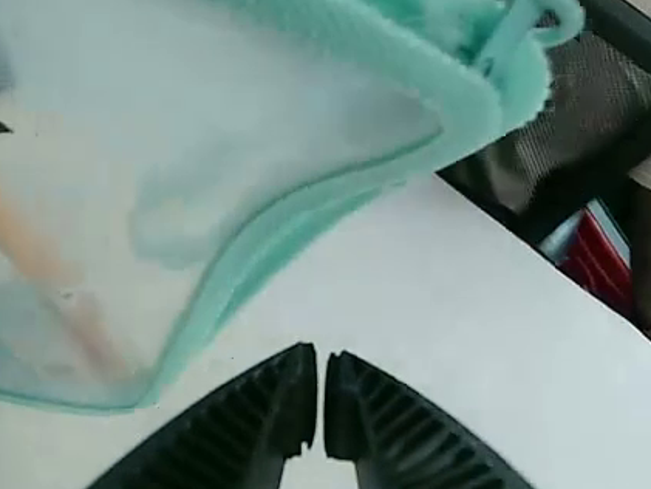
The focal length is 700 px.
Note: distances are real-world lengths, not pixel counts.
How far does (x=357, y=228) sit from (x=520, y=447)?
0.583 ft

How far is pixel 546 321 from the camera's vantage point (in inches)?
20.05

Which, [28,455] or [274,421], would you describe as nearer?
[274,421]

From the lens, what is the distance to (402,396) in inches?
4.48

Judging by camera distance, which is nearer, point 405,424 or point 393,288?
point 405,424

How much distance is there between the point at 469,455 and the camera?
98 mm

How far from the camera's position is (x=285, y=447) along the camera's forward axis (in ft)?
0.38

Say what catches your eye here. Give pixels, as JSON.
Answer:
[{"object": "pencil", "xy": [20, 242]}]

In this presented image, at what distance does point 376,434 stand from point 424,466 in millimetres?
11

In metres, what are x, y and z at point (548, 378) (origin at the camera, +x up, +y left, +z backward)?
(-0.092, -0.153, -0.469)

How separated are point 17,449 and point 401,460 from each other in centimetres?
24.1

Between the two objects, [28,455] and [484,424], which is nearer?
[28,455]

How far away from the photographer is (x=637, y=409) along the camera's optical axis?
1.616ft

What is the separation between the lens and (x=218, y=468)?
0.10 m

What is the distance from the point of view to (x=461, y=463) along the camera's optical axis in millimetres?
96

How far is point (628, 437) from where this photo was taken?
1.537 ft

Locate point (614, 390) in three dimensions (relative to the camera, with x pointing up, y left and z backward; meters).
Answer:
(-0.106, -0.210, -0.493)

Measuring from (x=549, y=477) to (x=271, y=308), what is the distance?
0.642 feet
